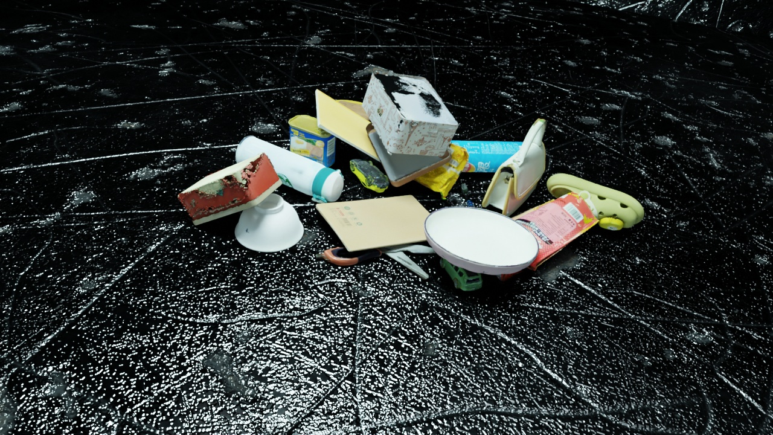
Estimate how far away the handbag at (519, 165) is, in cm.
107.9
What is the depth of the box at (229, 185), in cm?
93.3
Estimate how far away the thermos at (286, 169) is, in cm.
108.2
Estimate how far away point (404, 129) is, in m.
1.028
